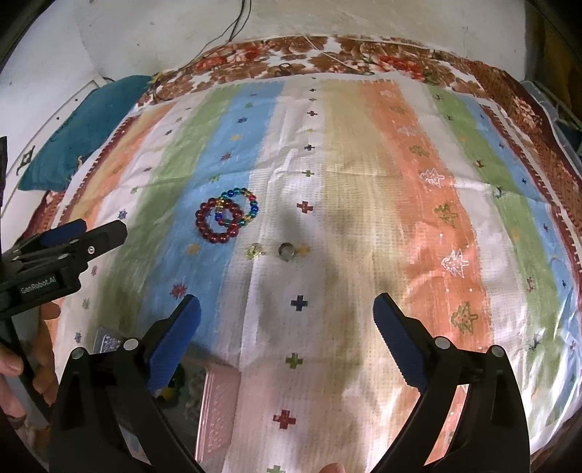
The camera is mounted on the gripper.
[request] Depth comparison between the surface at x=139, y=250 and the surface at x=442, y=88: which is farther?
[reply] surface at x=442, y=88
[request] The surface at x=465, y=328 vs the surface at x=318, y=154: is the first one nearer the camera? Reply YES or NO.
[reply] YES
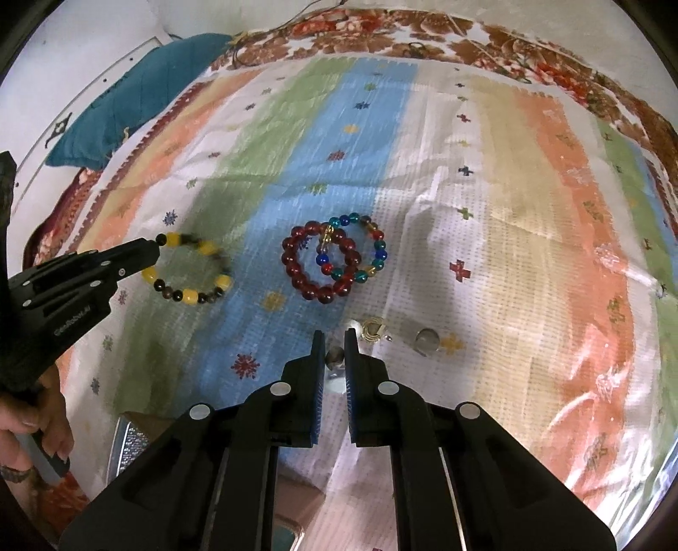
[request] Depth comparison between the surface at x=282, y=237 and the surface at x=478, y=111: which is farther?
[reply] surface at x=478, y=111
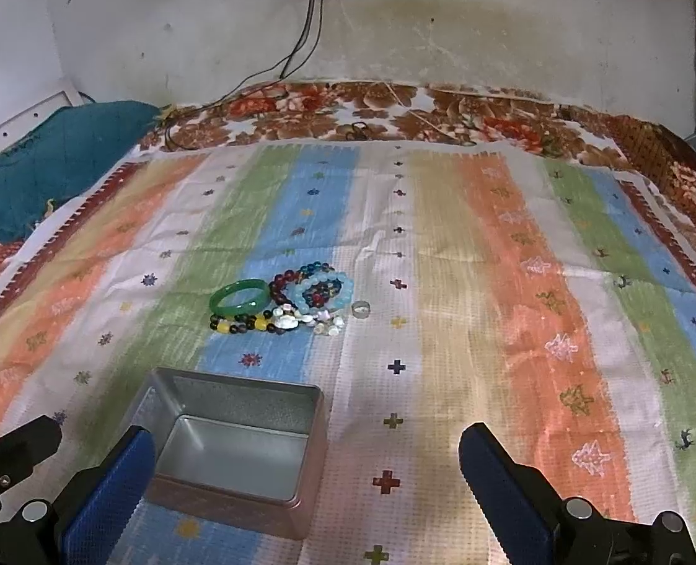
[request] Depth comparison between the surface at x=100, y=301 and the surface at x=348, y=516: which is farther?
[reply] surface at x=100, y=301
